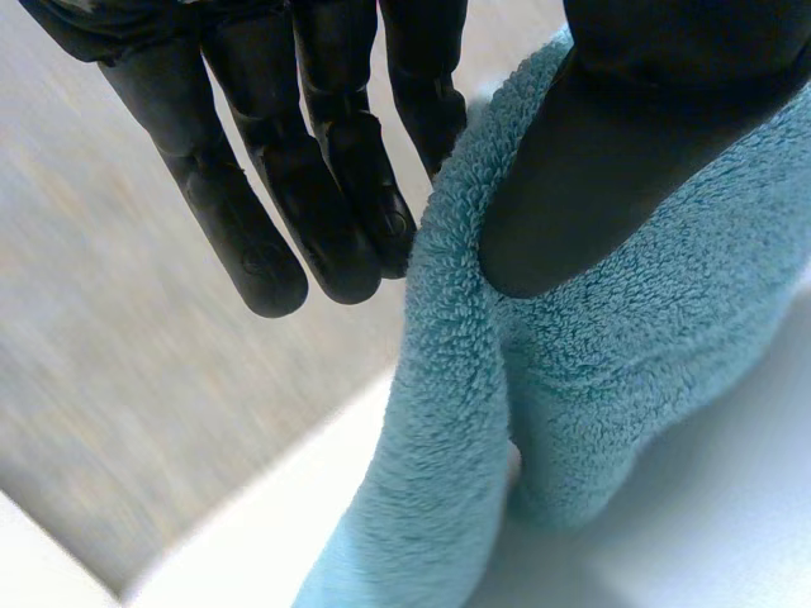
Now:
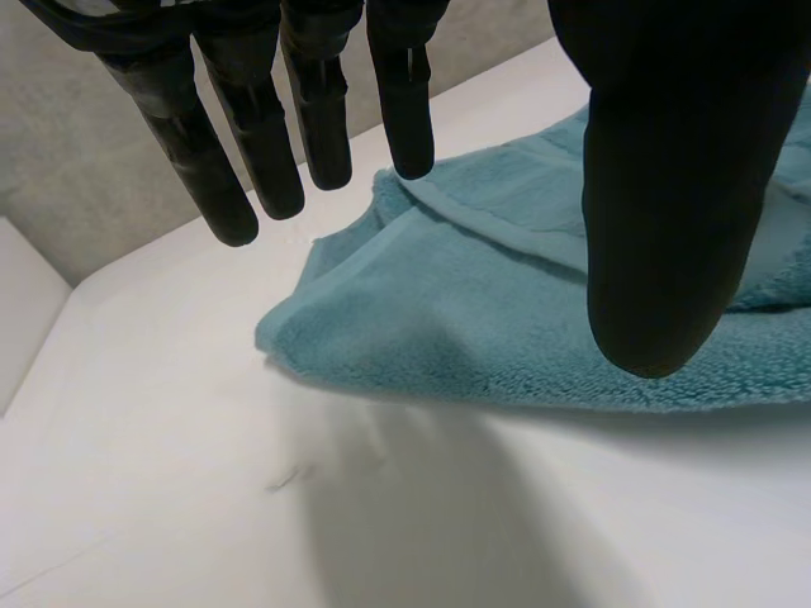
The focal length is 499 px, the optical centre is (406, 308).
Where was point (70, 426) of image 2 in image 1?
out of view
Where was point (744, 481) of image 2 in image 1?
out of view
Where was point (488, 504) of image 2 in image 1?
out of view
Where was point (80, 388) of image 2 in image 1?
out of view
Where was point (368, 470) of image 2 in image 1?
out of view
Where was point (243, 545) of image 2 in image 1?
out of view
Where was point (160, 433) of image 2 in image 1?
out of view
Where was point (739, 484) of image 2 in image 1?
out of view
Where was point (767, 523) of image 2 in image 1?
out of view
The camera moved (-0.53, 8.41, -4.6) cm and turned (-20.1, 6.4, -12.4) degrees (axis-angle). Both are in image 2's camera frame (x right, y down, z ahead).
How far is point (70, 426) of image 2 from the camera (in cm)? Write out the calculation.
Match in image 1: out of view, so can't triangulate
Depth by eye ≈ 38.9 cm
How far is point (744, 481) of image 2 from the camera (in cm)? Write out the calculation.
Match in image 1: out of view, so can't triangulate
Depth by eye ≈ 16.7 cm
